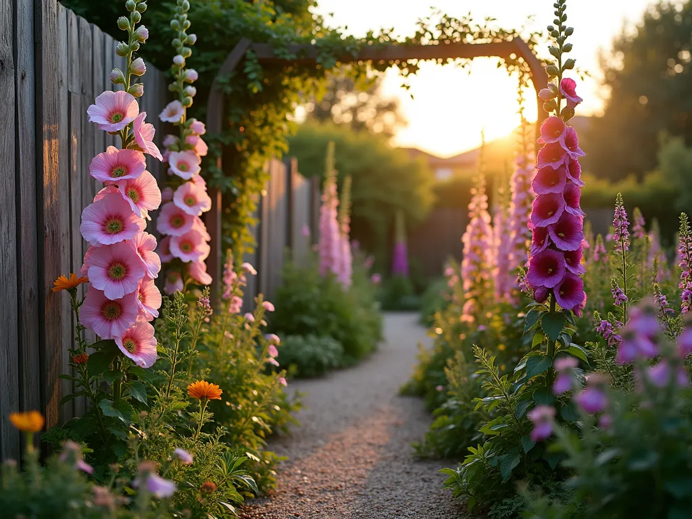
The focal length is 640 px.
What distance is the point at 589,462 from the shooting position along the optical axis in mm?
1491

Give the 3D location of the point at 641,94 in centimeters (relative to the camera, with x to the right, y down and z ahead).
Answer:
(1137, -633, 2448)

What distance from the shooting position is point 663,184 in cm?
1430

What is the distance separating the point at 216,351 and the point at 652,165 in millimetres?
24723

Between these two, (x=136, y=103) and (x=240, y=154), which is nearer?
(x=136, y=103)

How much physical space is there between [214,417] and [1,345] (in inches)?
51.8

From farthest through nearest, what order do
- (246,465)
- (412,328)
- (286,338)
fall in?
(412,328), (286,338), (246,465)

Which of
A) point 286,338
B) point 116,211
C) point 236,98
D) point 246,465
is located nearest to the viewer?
point 116,211

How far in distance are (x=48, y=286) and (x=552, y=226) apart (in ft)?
6.97

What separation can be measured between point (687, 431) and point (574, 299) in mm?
1170

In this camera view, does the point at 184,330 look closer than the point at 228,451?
No

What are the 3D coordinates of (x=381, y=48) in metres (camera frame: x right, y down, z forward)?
(0.25, -1.49, 4.50)

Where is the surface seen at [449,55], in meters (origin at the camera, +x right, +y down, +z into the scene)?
(0.73, -1.43, 4.48)

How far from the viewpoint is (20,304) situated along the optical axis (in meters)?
2.51

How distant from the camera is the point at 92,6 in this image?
433 centimetres

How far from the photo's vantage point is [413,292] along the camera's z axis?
16.3 meters

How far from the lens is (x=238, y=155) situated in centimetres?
487

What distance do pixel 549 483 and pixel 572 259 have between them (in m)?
0.93

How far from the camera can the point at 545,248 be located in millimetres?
2680

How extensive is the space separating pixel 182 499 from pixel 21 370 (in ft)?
2.66

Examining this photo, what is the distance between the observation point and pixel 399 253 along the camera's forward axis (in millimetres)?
15180

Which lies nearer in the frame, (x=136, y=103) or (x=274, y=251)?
(x=136, y=103)

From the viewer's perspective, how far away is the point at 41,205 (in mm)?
2627
